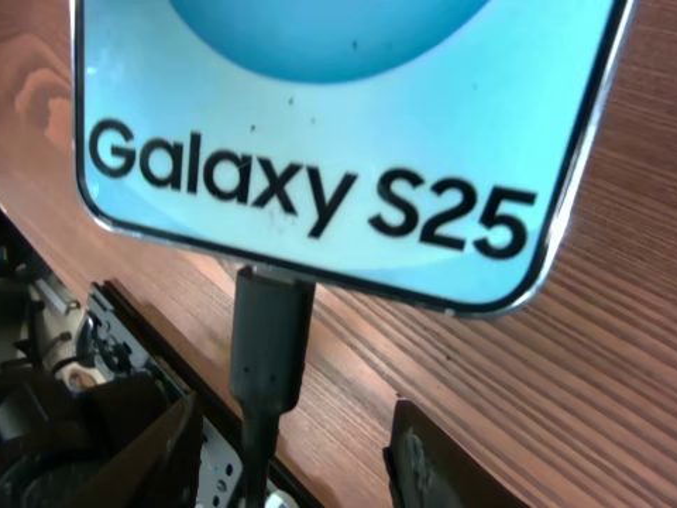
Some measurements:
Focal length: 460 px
Q1. In the end effector's frame, where vertically is the phone at pixel (340, 141) compared with the gripper's line of pointing? In inches, please.
A1. 2.4 inches up in the wrist view.

Q2. How far from the camera would you say the phone at pixel (340, 141) is? In inches, please.
A2. 2.2 inches, roughly.

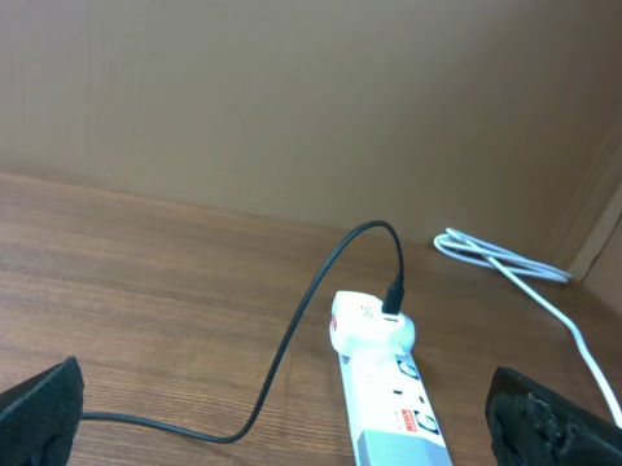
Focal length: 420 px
Q3. In the end effector's frame, where vertically is the power strip at pixel (391, 418) compared with the gripper's line of pointing? In inches, please.
A3. 6.8 inches down in the wrist view.

Q4. How far from the camera would you say the power strip at pixel (391, 418) is? In inches, please.
A4. 11.7 inches, roughly.

